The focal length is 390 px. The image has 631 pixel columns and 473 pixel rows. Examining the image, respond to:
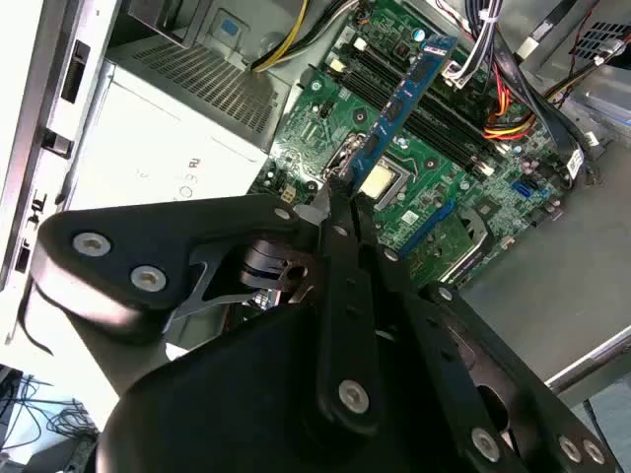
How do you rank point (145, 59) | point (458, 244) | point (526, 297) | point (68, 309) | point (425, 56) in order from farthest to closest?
point (526, 297)
point (458, 244)
point (145, 59)
point (425, 56)
point (68, 309)

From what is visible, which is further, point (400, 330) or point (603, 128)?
point (603, 128)

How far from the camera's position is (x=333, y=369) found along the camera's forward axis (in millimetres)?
67

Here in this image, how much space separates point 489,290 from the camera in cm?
37.7

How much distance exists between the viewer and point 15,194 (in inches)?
7.33

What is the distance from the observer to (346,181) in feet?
0.547

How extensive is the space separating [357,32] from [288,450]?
0.290 meters

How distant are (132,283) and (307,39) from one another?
261mm

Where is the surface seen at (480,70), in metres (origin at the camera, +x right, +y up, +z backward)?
(0.126, 0.124, -0.292)

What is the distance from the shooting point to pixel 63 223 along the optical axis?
0.076 meters

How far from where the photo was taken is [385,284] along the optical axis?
0.109 meters

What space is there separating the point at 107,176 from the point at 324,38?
189 millimetres

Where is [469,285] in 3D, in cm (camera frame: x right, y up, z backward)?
(16.1, -5.2, -40.3)

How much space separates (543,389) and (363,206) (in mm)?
87

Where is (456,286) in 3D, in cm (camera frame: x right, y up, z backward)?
(14.9, -5.4, -40.7)

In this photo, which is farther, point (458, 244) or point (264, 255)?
point (458, 244)

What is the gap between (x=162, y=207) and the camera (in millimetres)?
94

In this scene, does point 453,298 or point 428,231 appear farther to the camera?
point 428,231

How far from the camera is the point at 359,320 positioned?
0.270 feet

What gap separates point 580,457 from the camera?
77mm

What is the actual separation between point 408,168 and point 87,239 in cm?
29.7

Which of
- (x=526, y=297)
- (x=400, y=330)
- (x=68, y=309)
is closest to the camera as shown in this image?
(x=68, y=309)

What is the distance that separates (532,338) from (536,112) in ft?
0.582
